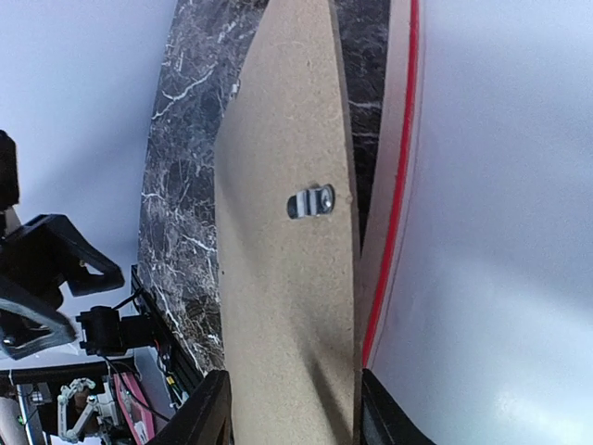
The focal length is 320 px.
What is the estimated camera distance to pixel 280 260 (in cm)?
13.3

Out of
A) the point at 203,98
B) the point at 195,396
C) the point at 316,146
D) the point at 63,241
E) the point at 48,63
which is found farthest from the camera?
the point at 48,63

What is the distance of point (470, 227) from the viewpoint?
0.152 meters

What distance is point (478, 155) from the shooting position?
0.147 m

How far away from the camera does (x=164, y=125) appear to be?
527 millimetres

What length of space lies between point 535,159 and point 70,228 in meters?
0.284

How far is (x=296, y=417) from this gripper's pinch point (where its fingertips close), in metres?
0.039

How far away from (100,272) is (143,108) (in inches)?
22.00

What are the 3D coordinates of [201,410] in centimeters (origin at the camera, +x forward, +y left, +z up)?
(6.8, 2.2, -4.6)

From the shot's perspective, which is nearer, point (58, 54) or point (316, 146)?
point (316, 146)

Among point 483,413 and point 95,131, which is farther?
point 95,131

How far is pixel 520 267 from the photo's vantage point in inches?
5.11

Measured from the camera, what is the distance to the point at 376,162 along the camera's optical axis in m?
0.200

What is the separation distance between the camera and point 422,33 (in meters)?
0.166

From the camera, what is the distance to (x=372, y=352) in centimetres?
19.8

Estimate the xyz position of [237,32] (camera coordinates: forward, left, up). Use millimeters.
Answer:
(340, 62, 234)

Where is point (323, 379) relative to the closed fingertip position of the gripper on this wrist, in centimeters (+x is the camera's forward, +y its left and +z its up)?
(0.0, -1.1, 0.2)

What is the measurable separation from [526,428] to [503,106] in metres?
0.176

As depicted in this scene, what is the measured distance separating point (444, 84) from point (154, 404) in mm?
798

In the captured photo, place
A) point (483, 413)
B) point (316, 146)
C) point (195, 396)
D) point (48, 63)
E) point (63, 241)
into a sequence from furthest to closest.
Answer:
point (48, 63) → point (63, 241) → point (483, 413) → point (316, 146) → point (195, 396)

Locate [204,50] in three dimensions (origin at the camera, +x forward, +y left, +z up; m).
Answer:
(0.411, 0.124, 0.254)

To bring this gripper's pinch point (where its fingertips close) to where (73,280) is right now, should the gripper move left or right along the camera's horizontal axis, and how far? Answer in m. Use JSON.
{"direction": "left", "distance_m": 0.155}

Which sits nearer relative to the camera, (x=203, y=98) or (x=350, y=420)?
(x=350, y=420)

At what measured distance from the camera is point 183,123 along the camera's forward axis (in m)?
0.452

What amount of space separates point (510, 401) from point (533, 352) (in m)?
0.032

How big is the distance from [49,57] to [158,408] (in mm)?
788

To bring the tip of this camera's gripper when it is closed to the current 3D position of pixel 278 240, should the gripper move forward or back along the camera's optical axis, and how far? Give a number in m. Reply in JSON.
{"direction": "forward", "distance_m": 0.042}
